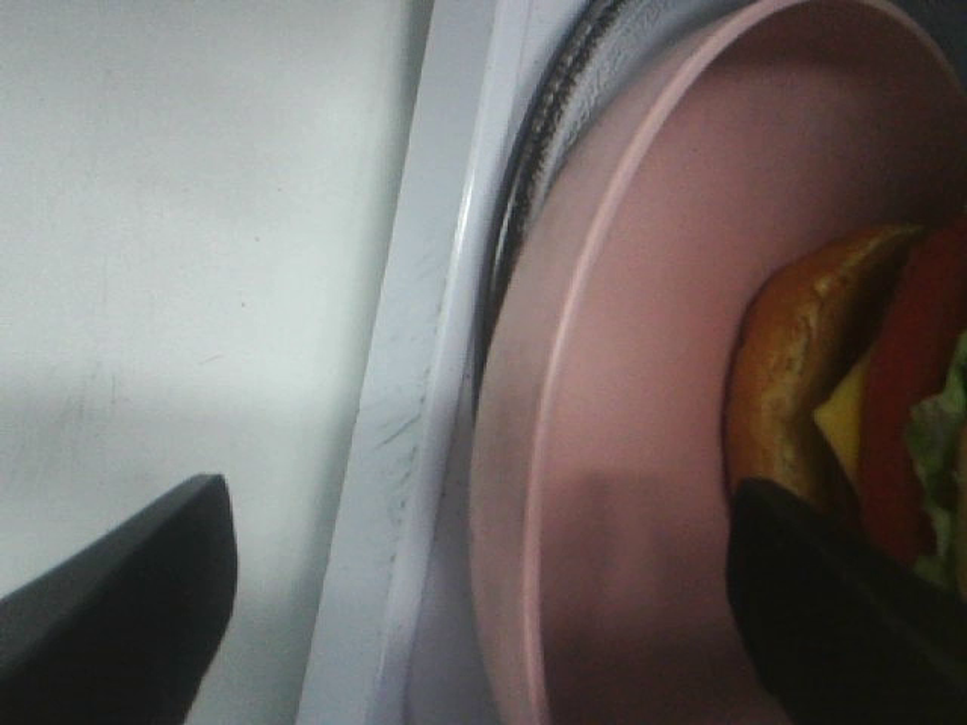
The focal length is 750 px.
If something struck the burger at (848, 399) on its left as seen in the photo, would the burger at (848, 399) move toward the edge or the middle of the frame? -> the edge
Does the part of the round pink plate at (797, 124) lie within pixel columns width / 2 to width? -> yes
